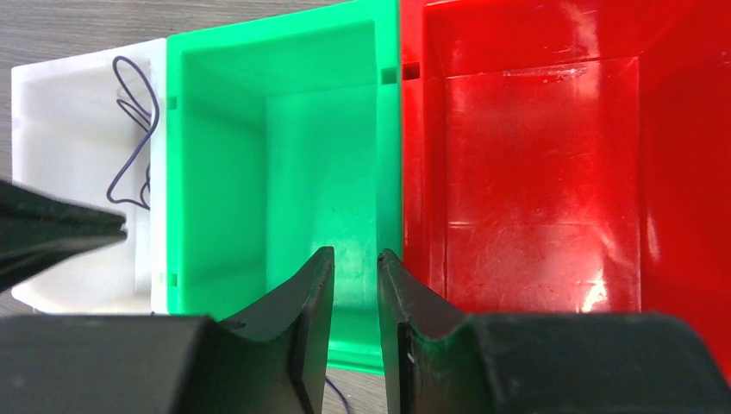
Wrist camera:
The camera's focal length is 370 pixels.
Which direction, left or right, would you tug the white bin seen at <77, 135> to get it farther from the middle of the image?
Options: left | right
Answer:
left
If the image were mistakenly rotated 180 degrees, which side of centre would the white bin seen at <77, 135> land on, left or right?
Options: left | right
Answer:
right
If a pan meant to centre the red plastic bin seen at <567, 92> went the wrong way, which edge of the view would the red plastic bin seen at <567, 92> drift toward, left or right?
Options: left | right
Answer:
right
